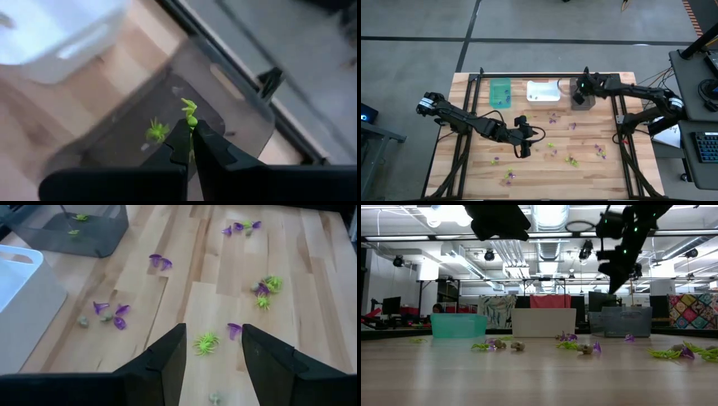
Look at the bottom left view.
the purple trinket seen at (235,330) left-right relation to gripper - Right
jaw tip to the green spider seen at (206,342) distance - 18.2 cm
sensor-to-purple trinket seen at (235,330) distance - 30.3 cm
